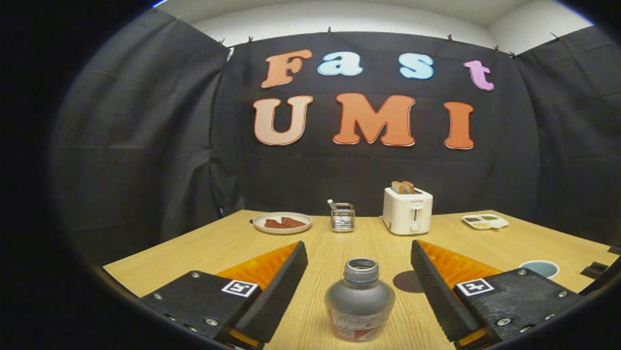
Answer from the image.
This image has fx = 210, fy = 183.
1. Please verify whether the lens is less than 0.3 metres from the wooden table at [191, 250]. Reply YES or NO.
NO
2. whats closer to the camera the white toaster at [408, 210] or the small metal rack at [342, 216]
That would be the white toaster.
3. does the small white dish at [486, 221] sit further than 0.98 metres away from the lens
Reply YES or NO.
NO
